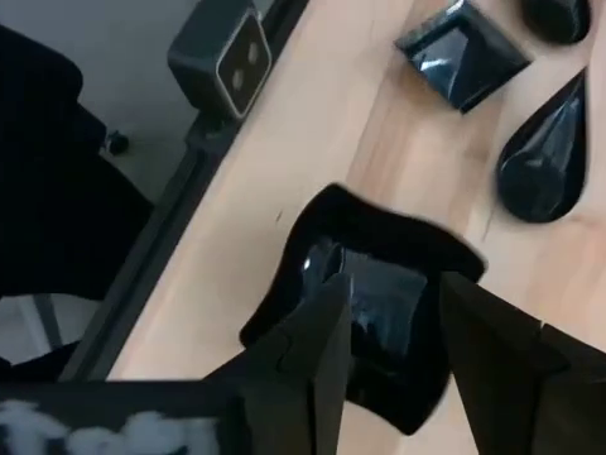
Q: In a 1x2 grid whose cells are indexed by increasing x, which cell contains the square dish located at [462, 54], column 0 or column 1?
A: column 1
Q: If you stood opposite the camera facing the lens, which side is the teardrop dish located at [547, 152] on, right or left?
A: left
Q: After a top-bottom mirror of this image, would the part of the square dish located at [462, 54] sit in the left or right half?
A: right
